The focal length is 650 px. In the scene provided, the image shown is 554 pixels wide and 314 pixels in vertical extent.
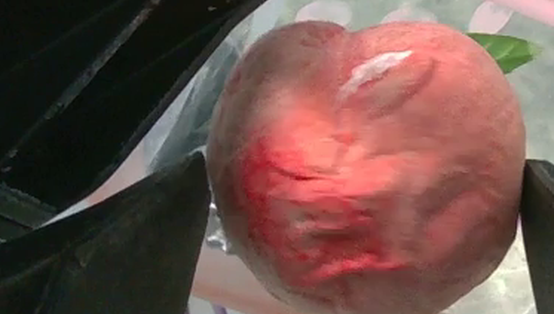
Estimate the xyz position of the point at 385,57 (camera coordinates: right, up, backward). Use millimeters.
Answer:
(21, 19, -119)

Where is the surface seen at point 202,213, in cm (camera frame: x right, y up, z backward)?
(-1.6, -1.2, -15.0)

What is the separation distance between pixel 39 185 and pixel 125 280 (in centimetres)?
2.9

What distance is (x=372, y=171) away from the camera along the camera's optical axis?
11.7 centimetres

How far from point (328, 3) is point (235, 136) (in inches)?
14.50

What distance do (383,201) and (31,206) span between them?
0.062m

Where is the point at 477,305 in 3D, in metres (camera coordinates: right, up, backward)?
(0.117, -0.087, -0.370)

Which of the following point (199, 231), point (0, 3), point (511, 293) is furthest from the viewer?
point (511, 293)

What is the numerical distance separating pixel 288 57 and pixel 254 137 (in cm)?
1.7

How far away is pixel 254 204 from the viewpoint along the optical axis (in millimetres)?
126

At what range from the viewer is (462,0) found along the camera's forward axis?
1.290 feet

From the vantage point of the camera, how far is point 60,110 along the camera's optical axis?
0.122 m

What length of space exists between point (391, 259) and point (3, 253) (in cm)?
6.2

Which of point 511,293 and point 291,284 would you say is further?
point 511,293

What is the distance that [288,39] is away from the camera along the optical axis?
0.430ft

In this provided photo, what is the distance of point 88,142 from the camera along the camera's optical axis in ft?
0.435

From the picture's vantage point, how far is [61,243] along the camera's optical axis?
0.100m

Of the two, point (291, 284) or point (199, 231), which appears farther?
point (199, 231)

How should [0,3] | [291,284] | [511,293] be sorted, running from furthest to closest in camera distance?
[511,293] → [291,284] → [0,3]

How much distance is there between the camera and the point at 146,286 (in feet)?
0.391

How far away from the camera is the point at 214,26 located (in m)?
0.137

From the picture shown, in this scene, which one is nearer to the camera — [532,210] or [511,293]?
[532,210]
